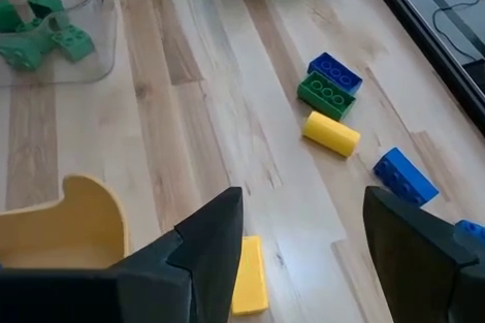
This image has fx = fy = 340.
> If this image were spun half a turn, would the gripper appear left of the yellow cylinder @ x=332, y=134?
No.
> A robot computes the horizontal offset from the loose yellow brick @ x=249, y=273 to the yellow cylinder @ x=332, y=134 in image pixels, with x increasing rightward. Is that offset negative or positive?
Positive.
